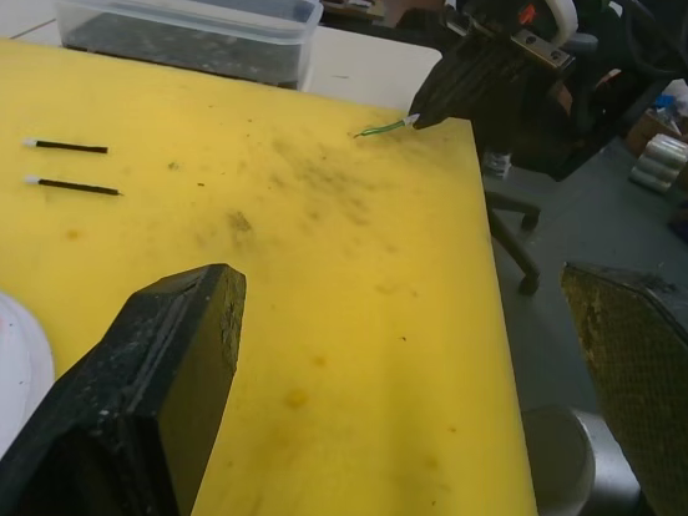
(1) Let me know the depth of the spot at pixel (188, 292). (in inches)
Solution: around 3.1 in
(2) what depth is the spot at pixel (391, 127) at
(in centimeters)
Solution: around 34.6 cm
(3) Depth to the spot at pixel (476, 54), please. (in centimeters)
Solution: around 31.2 cm
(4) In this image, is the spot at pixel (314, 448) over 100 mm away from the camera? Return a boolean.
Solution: true
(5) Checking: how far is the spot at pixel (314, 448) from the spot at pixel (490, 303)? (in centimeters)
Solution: around 11.1 cm
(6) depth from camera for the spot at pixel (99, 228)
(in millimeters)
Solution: around 230 mm
